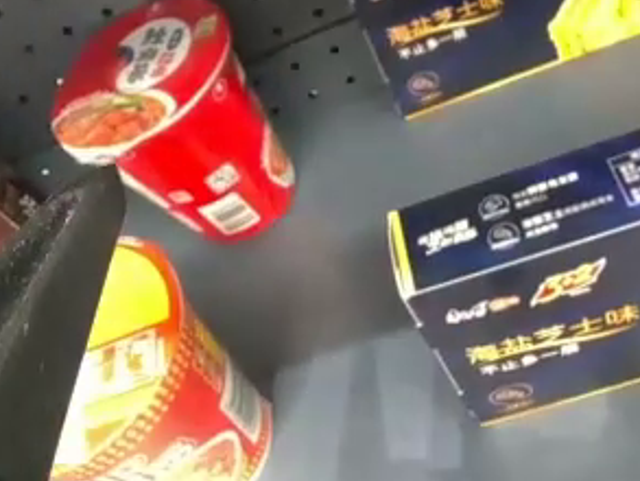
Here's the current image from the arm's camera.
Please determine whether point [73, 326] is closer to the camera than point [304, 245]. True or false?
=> true
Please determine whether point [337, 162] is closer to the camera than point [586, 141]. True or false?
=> false
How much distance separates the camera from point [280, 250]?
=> about 0.392 metres
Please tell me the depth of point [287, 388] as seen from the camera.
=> about 0.341 metres
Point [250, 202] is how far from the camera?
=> about 0.381 metres
